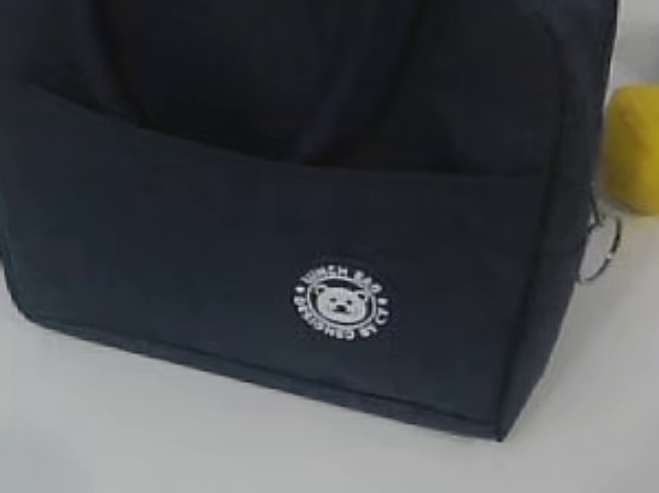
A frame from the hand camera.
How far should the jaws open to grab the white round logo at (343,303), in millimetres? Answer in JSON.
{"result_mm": 35}
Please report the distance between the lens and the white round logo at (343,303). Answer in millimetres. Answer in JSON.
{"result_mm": 391}
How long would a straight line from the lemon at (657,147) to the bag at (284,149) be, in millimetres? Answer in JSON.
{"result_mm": 213}
